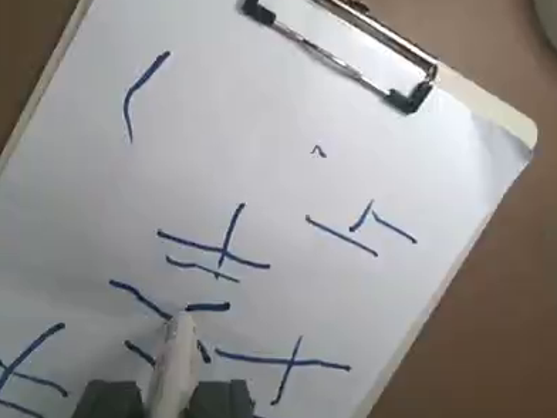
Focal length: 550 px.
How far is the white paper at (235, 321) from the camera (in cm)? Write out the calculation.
True size ≈ 21.7 cm
Opposite edges: (3, 173), (370, 407)
Size in the image = √((370 - 3)² + (407 - 173)²) = 435 px
Depth = focal length · true size / size in the image = 550 · 21.7 / 435 = 27.4 cm
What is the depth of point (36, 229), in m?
0.26
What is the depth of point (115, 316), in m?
0.27
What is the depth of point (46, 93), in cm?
25.0
